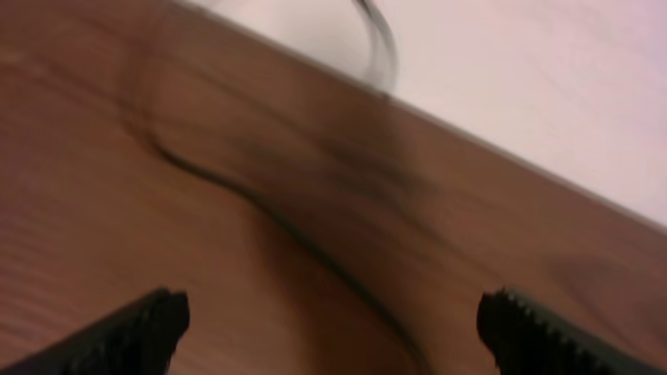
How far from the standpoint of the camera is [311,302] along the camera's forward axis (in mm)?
263

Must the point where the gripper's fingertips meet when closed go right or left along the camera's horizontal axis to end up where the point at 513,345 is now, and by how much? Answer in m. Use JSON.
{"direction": "right", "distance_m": 0.045}

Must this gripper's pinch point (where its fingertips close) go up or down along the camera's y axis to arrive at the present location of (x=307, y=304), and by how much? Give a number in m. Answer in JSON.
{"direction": "down", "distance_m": 0.057}

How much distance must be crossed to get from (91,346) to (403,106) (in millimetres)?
344

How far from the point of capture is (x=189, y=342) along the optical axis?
239mm

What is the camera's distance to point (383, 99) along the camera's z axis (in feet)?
1.210

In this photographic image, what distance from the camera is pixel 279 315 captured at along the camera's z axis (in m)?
0.256

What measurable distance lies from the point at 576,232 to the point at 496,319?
30.3 centimetres

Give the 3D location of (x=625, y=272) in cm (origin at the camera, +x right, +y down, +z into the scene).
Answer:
(27.3, 7.9, 31.5)

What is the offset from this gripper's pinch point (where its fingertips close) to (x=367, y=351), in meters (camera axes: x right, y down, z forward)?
(0.024, 0.089, 0.158)

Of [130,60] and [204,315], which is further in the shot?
[130,60]

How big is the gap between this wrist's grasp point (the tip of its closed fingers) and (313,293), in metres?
0.179

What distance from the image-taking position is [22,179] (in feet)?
0.894

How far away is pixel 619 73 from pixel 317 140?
28.4 cm

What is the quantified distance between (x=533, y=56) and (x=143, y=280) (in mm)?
390

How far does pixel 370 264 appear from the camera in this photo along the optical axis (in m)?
0.284

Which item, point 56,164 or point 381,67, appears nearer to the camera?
point 56,164

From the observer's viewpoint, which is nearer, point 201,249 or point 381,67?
point 201,249

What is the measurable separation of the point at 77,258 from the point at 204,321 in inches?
4.25

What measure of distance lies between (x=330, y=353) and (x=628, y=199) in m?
0.339

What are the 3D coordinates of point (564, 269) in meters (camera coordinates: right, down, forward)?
(0.209, 0.074, 0.308)

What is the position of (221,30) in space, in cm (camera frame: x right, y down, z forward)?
(-13.0, -17.8, 38.0)

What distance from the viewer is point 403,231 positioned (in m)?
0.301

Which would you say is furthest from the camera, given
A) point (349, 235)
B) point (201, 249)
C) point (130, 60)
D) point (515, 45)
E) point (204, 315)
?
point (130, 60)

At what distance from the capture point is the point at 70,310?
0.774 ft

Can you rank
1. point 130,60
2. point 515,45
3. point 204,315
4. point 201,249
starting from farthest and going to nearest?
point 130,60
point 515,45
point 201,249
point 204,315

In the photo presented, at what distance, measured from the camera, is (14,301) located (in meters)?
0.233
